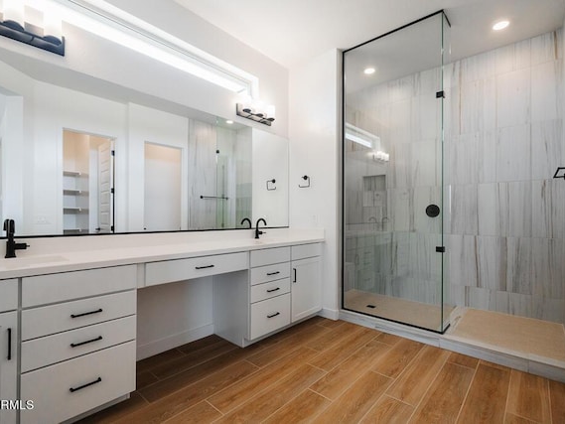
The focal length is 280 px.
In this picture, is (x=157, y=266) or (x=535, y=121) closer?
(x=157, y=266)

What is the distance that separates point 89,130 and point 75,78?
33cm

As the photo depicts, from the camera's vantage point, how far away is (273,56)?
3.03 meters

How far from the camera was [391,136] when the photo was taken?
3.00 meters

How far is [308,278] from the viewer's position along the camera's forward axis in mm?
2747

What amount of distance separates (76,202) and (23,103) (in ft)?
2.06

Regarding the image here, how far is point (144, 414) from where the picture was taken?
1.47m

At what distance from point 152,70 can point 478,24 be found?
9.44 feet

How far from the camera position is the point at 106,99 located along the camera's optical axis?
1898 mm

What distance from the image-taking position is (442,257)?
252 cm

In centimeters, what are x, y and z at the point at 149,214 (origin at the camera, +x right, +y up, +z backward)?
(-101, -2, -207)

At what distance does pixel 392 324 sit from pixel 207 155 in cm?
229

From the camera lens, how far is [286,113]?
3281 mm

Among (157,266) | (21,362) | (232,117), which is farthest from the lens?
(232,117)

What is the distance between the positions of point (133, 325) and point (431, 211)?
100 inches

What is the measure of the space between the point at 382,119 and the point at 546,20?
1.50m

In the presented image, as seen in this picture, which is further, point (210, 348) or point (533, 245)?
point (533, 245)

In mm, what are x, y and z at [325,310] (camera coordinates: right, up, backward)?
(449, -1045, -2936)

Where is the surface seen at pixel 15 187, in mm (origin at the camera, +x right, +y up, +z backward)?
(-1531, 142, -1538)

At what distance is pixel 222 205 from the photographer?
8.45 feet

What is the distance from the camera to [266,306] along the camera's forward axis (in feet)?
7.46

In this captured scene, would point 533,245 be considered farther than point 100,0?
Yes

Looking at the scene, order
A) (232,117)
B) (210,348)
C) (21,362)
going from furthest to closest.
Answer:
(232,117), (210,348), (21,362)
